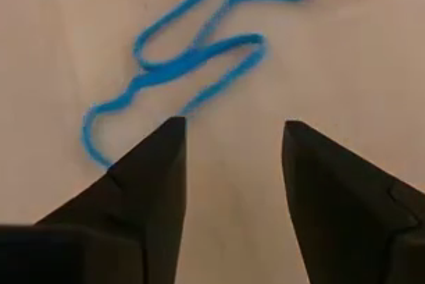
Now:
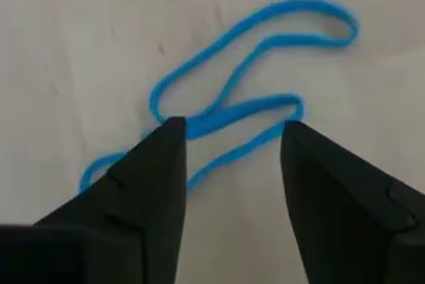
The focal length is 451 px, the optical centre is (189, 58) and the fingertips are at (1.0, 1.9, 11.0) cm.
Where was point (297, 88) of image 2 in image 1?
[263, 30]
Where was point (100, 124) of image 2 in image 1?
[90, 69]
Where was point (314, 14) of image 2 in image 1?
out of view
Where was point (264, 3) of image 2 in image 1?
out of view
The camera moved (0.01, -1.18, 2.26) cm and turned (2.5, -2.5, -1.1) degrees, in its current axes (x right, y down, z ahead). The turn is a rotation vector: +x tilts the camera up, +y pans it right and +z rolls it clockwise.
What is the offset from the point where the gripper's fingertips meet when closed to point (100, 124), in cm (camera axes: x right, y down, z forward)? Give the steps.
Match in image 1: (90, 69)
Lens distortion: small
Without the rotation = (90, 69) rotated by (-2.5, 2.5, 1.1) degrees = (110, 87)
Parallax in y = 87 − 124 = -37 px
Pixels from centre = 87 − 58 = 29 px
Depth = (focal length × move down − pixels from centre × move ahead) / parallax = (451 × (-1.18) − 29 × 2.26) / (-37) = (-532.18 − 65.54) / (-37) = -597.72 / (-37) = 16.2 cm
Right of the camera = (x − centre x) × depth / focal length = (100 − 189) × 16.2 / 451 = -3.2 cm
Down from the camera = (y − centre y) × depth / focal length = (124 − 58) × 16.2 / 451 = 2.4 cm
Offset = (right, down, depth) − fingertips = (-3.2, 2.4, 16.2) − (1.0, 1.9, 11.0) = (-4.2, 0.5, 5.2) cm
Would closing now pinch that exact spot? no
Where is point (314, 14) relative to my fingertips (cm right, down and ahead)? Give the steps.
Match in image 1: out of view, so can't triangulate
Depth by eye ≈ 16.9 cm
Right of the camera = (x − centre x) × depth / focal length = (314 − 189) × 16.9 / 451 = 4.7 cm
Down from the camera = (y − centre y) × depth / focal length = (14 − 58) × 16.9 / 451 = -1.6 cm
Offset = (right, down, depth) − fingertips = (4.7, -1.6, 16.9) − (1.0, 1.9, 11.0) = (3.7, -3.5, 5.9) cm
Would closing now pinch that exact spot? no
